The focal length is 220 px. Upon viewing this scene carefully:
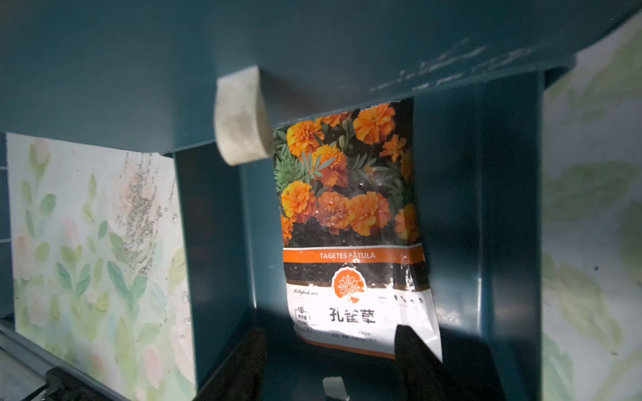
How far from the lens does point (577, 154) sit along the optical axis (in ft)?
0.407

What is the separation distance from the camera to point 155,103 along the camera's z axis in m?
0.069

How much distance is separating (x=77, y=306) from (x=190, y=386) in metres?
0.222

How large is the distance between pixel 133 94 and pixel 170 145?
0.179ft

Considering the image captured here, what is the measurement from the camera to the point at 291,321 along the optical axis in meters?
0.190

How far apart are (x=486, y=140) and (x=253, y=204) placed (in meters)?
0.172

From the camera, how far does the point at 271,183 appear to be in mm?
188

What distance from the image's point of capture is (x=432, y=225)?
14.9 cm

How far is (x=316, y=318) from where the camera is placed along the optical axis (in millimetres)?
173

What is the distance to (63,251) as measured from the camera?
1.060 feet

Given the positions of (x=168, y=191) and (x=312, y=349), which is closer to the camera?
(x=312, y=349)

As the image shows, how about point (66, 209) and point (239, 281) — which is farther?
point (66, 209)

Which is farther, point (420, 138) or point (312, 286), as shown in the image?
point (312, 286)

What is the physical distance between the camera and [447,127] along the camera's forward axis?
0.143 meters

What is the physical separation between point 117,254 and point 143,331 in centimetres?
9.3

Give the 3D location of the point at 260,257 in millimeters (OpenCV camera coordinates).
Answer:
(-54, 41, 197)

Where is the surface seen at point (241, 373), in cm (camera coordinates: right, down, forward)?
(-2.5, 4.8, 6.9)

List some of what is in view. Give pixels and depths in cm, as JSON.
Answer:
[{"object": "drawer", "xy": [479, 208], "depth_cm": 14.0}, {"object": "cabinet", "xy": [139, 70], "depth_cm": 5.4}, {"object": "marigold bag", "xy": [351, 226], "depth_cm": 15.5}]
